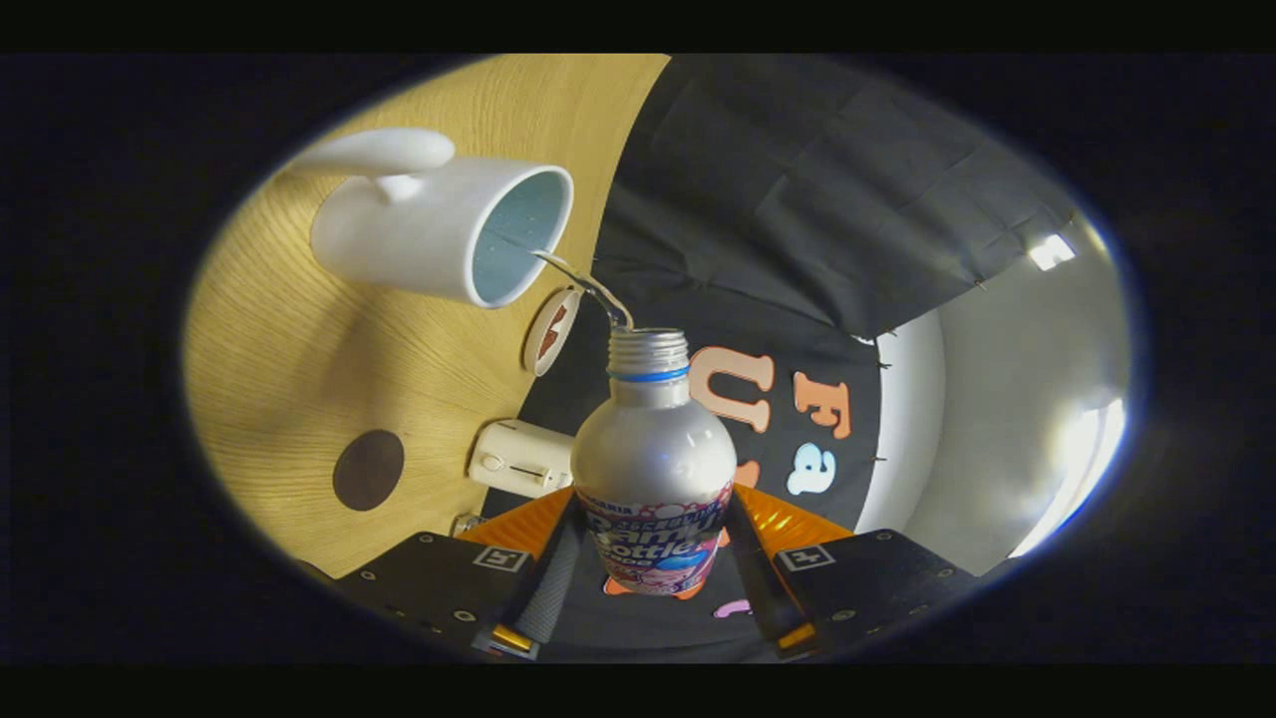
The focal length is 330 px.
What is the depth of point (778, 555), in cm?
7.5
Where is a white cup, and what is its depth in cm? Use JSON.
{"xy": [414, 220], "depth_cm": 6.9}
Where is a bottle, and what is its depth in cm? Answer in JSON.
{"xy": [653, 450], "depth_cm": 10.4}
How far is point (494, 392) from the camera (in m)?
0.462
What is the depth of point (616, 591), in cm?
66.5
